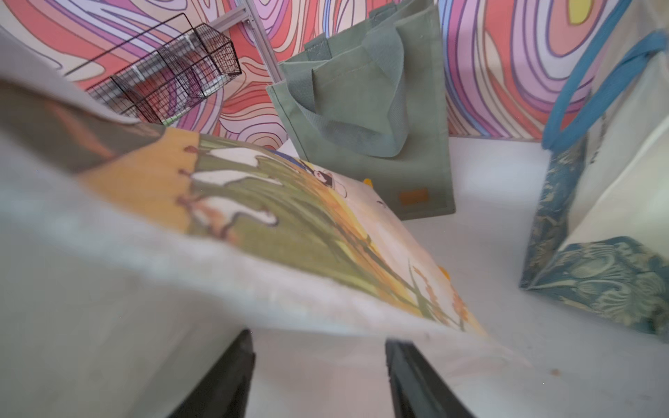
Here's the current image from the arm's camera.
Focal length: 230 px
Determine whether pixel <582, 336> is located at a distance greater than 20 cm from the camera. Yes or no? Yes
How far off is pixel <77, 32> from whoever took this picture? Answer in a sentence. The distance between the camera and pixel <77, 32> comes out to 49.5 cm.
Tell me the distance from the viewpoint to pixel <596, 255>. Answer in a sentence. The estimated depth of pixel <596, 255> from the camera is 24.2 cm.
